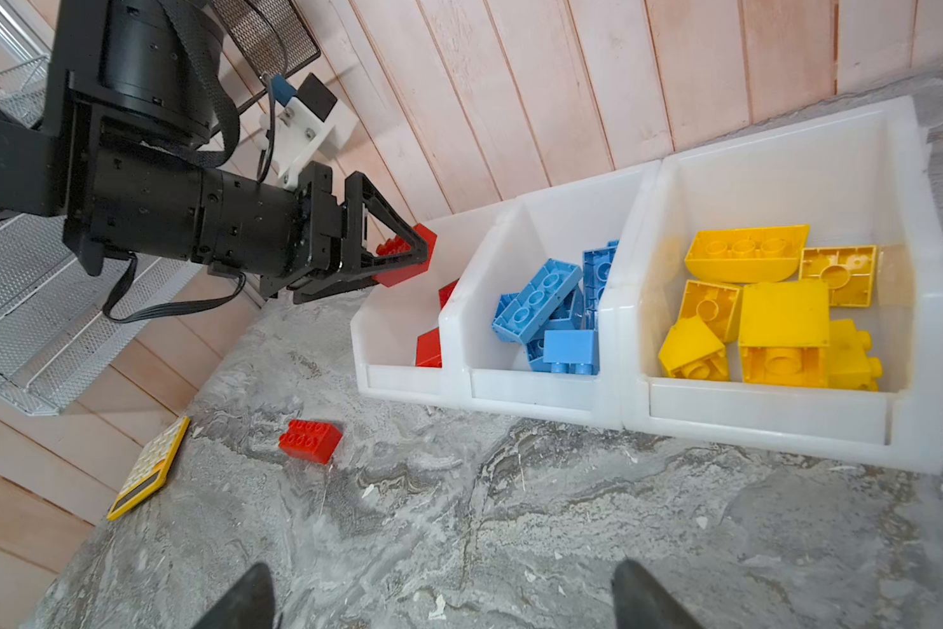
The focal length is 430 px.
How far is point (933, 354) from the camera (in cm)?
15.8
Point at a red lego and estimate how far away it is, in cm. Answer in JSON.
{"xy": [313, 437], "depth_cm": 41.0}
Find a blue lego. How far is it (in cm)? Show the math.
Location: (516, 326)
Endpoints: (503, 340), (571, 263)
Size in pixels = sqrt((571 - 503)^2 + (340 - 263)^2) = 103 px
True size ≈ 7.1 cm
Depth = focal length * true size / size in pixels = 430 * 7.1 / 103 = 29.6 cm
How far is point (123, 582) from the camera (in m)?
0.454
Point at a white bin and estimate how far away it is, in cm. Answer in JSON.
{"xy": [834, 172], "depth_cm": 25.3}
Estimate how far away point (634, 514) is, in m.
0.235
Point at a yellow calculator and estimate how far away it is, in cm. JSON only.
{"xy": [147, 477], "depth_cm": 55.4}
